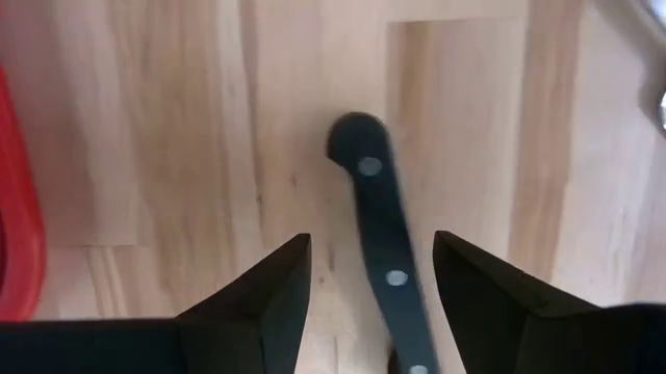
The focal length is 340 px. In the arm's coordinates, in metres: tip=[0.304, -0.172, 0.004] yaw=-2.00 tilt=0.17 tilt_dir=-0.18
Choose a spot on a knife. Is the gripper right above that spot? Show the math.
Knife: at (385, 249)
Going straight down, the gripper lands at: (370, 235)
Gap right in the image ~ 0.006 m
Gap up in the image ~ -0.005 m
Image right, in the arm's axes = (cos(yaw), sin(yaw)) = (cos(-2.00), sin(-2.00)) = (-0.416, -0.909)
Image up, in the arm's axes = (-sin(yaw), cos(yaw)) = (0.909, -0.416)
Move = gap right * image right + gap up * image up = 0.006 * (-0.416, -0.909) + (-0.005) * (0.909, -0.416) = (-0.007, -0.003) m
Goal = tip + move = (0.304, -0.172) + (-0.007, -0.003) = (0.297, -0.175) m
Distance to move = sqrt((-0.007)**2 + (-0.003)**2) = 0.008 m
Lined up (within 0.02 m)? 0.008 < 0.02, so yes
